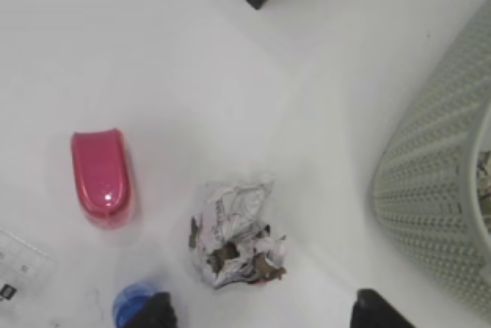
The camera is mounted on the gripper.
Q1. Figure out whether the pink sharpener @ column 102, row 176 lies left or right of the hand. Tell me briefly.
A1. Hmm, left.

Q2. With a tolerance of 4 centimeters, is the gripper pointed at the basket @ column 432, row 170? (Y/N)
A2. N.

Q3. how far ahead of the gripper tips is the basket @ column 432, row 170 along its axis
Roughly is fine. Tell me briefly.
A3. 5 centimeters along the approach axis.

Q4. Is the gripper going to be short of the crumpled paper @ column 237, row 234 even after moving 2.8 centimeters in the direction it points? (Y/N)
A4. Y.

